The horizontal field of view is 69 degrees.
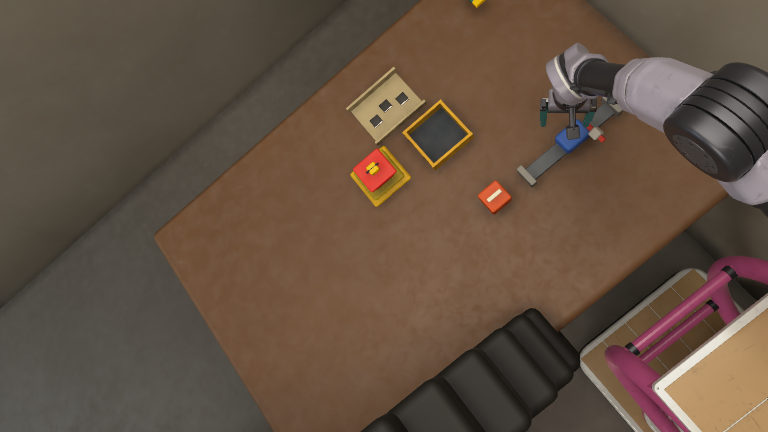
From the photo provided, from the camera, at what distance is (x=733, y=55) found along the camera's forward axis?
1.073 meters

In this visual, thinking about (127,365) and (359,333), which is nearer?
(359,333)

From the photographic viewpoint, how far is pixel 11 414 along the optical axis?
2540 millimetres

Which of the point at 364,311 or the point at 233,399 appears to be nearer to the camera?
the point at 364,311

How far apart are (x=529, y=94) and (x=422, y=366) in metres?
0.719

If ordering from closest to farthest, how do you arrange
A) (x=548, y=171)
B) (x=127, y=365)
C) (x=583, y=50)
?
(x=583, y=50) → (x=548, y=171) → (x=127, y=365)

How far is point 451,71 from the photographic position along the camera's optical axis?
4.774 ft

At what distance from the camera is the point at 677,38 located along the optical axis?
46.73 inches

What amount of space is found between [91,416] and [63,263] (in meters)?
0.723

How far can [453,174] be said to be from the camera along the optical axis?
139.8cm

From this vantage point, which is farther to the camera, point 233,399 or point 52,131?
point 233,399

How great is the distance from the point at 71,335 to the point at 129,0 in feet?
5.101

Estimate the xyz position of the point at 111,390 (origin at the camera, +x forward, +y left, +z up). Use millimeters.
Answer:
(2432, 1193, -764)

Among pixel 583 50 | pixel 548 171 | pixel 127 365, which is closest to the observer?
pixel 583 50

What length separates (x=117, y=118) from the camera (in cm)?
221.1

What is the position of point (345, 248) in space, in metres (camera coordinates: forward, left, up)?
(1.433, 0.099, -0.084)

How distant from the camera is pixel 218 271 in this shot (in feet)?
4.968

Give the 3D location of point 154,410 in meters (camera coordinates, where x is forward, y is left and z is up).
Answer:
(2.360, 0.975, -0.826)

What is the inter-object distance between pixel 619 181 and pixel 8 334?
108.73 inches

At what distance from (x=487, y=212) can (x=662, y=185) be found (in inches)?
15.64

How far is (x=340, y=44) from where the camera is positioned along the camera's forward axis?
2.482m

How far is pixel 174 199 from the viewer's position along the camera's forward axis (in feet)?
8.349

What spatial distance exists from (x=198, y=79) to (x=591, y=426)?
79.50 inches
